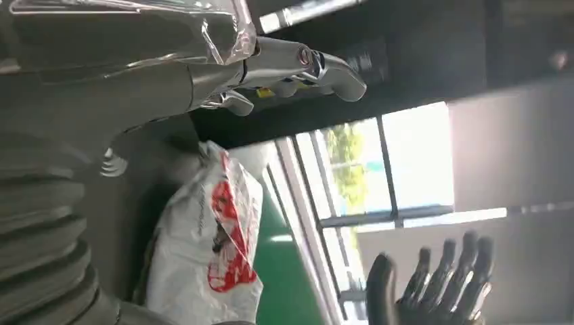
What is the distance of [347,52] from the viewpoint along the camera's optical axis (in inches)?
13.79

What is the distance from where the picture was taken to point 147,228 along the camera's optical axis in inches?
13.61

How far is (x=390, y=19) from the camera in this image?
1.073 feet

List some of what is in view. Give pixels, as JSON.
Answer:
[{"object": "parcel", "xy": [221, 250]}]

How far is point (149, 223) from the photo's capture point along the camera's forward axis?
35.1cm

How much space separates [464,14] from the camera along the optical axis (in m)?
0.308

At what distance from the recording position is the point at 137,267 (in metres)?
0.316

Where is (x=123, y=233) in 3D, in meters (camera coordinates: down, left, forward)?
(0.074, 0.181, 0.309)

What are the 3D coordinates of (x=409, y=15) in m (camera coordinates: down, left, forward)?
(-0.166, -0.132, 0.321)

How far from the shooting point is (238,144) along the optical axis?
0.439m

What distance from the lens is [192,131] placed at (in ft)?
1.558
